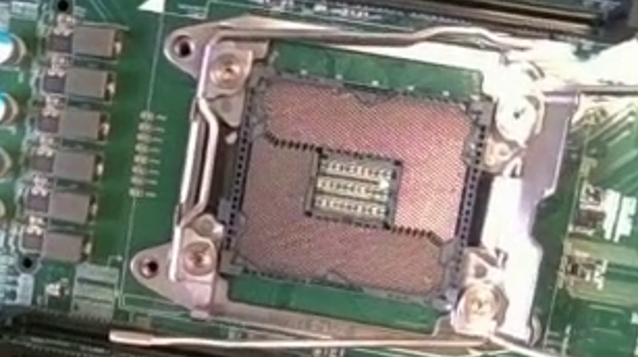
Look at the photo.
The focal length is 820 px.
the empty square processor socket at (348, 181) how wide
Give it in cm.
about 5.9 cm

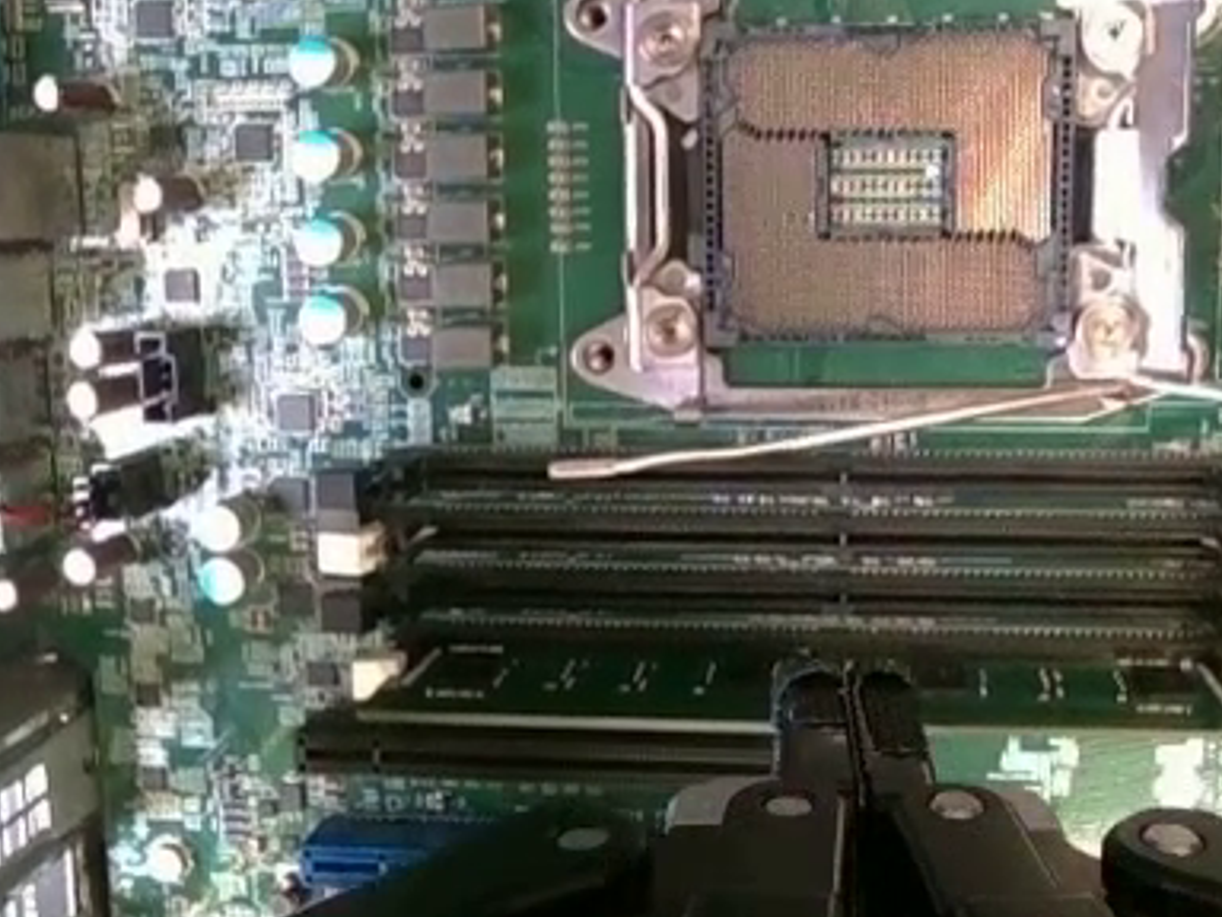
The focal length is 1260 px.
the open processor socket at (883, 186) how wide
Give it in cm.
about 5.8 cm

